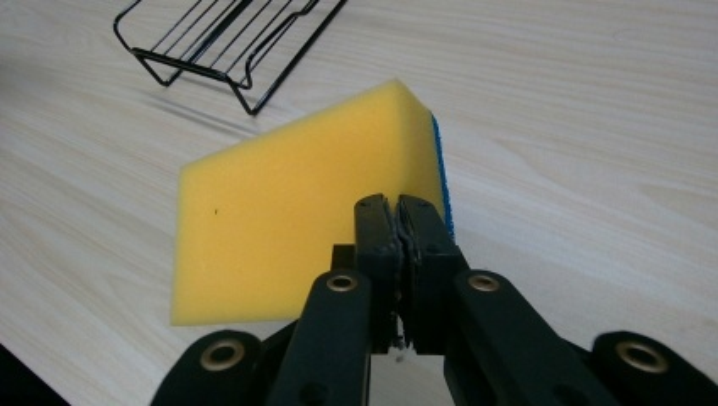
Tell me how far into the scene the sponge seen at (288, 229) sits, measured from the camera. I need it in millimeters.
140 mm.
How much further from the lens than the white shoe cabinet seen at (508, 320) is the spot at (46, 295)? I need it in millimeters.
No white shoe cabinet in view.
